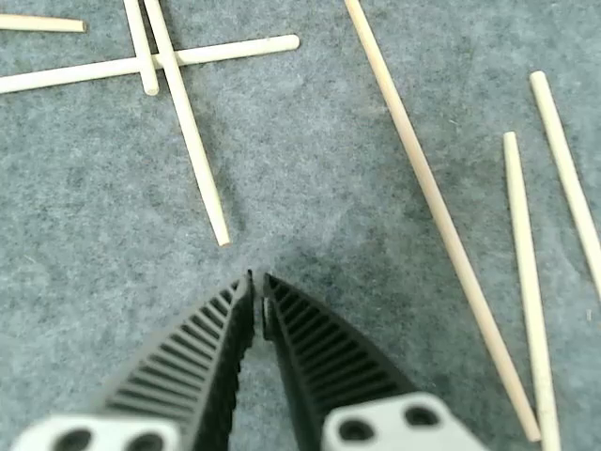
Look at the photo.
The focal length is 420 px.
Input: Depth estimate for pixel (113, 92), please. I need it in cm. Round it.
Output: 17 cm.
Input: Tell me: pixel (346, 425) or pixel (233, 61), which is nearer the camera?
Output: Pixel (346, 425).
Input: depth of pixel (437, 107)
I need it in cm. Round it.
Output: 17 cm.
